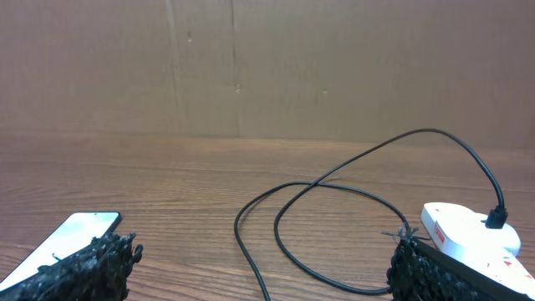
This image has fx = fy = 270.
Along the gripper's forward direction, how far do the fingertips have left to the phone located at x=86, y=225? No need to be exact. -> Still 9 inches.
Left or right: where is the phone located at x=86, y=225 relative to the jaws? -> Left for the phone located at x=86, y=225.
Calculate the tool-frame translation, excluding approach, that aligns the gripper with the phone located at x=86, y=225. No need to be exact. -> Move the gripper 10 inches to the left and 7 inches down.
